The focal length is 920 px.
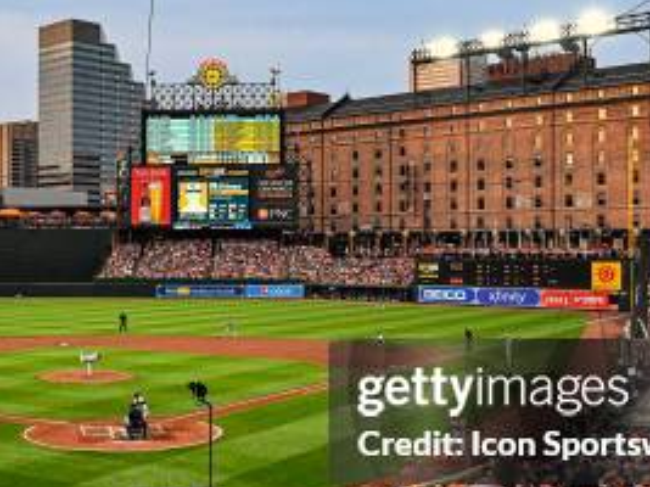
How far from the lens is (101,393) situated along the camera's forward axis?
104 feet

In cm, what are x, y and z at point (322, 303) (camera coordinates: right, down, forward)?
(-37, 498, 7713)

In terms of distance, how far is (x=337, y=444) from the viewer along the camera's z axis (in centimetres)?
2276

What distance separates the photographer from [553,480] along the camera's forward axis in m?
14.7

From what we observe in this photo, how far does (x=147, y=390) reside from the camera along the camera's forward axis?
32694 mm

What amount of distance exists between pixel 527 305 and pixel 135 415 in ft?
172

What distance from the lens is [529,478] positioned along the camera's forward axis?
14.7 meters

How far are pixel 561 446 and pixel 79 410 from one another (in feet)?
59.1

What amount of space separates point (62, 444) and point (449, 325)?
37595 mm

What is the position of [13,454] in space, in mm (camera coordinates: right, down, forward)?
(-7962, 5411, 22735)

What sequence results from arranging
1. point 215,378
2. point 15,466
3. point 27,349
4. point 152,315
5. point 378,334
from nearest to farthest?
point 15,466, point 215,378, point 27,349, point 378,334, point 152,315

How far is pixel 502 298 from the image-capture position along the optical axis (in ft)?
244

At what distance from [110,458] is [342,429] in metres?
5.83

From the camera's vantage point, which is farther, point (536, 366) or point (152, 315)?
point (152, 315)

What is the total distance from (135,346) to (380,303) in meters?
35.1

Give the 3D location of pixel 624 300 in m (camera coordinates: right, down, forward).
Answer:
(21.07, 4.12, 69.66)

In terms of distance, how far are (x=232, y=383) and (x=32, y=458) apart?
1291 centimetres

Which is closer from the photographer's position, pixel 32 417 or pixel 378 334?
pixel 32 417

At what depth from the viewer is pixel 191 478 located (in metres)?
21.3

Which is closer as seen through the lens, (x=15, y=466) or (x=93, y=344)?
(x=15, y=466)

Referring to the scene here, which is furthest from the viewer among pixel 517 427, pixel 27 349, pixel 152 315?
pixel 152 315

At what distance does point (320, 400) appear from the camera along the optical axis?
31832mm

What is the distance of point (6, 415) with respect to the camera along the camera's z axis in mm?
27421
